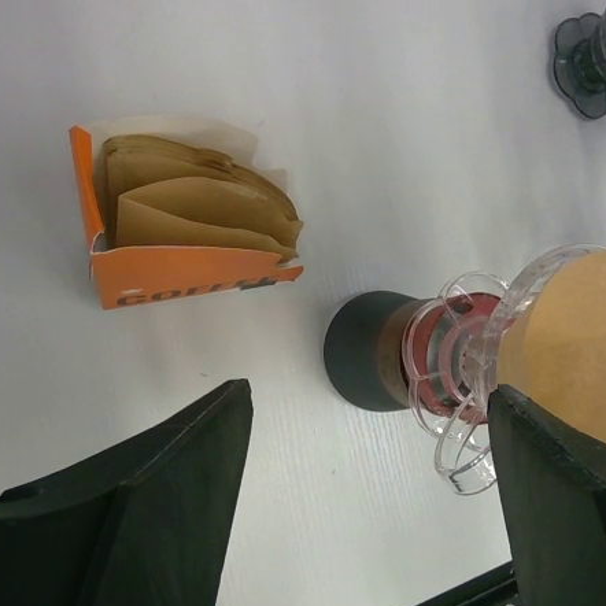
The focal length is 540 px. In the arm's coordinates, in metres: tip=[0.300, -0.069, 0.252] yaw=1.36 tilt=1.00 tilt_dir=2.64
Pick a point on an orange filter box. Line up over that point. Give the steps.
Orange filter box: at (132, 274)
Where the gripper would land: (230, 379)
Error right in the image ≈ -0.062 m
Error up in the image ≈ 0.053 m
Image right, in the arm's axes = (cos(yaw), sin(yaw)) = (cos(1.36), sin(1.36)) = (0.209, 0.978)
Image up, in the arm's axes = (-sin(yaw), cos(yaw)) = (-0.978, 0.209)
Move = error right × image right + error up × image up = -0.062 × (0.209, 0.978) + 0.053 × (-0.978, 0.209) = (-0.065, -0.050) m
Target = tip + move = (0.300, -0.069) + (-0.065, -0.050) = (0.235, -0.119) m
Distance to move = √((-0.065)² + (-0.050)²) = 0.082 m
Lined up before moving (within 0.02 m)? 0.082 ≥ 0.02, so no
